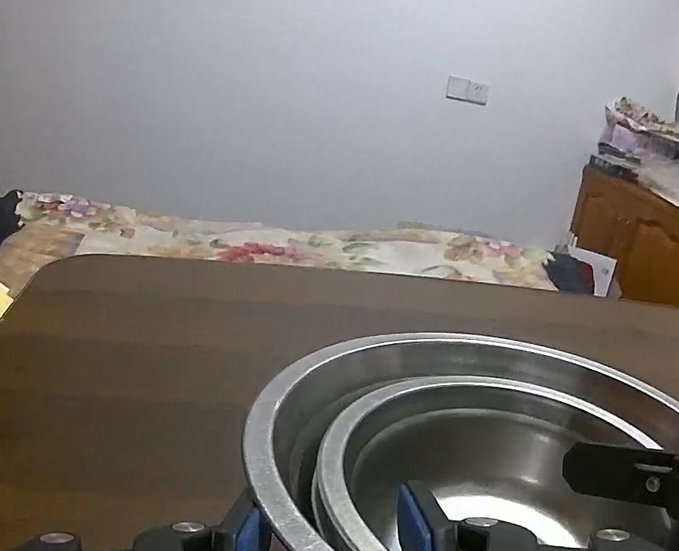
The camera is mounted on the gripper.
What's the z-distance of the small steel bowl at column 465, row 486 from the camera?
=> The depth of the small steel bowl at column 465, row 486 is 0.22 metres.
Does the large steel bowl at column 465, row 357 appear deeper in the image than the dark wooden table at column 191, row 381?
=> nope
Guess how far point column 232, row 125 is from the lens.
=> The picture puts point column 232, row 125 at a depth of 2.14 metres.
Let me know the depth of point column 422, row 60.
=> The camera depth at point column 422, row 60 is 2.16 metres.
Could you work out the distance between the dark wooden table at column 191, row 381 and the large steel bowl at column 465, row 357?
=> The vector from the dark wooden table at column 191, row 381 to the large steel bowl at column 465, row 357 has a length of 0.16 metres.
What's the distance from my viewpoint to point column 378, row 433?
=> In camera coordinates, point column 378, row 433 has a depth of 0.21 metres.
